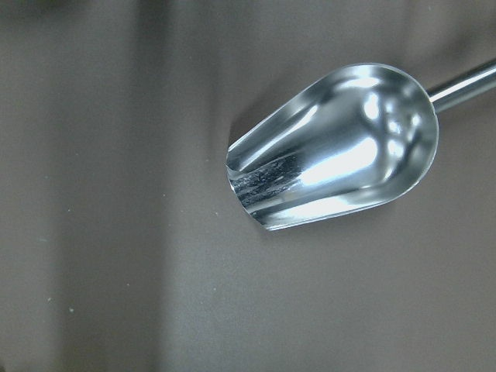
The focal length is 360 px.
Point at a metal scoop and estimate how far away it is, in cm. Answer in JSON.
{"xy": [352, 142], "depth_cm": 25.4}
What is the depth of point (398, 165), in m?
0.25
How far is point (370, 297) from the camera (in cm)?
29.6
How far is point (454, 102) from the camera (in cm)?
23.6
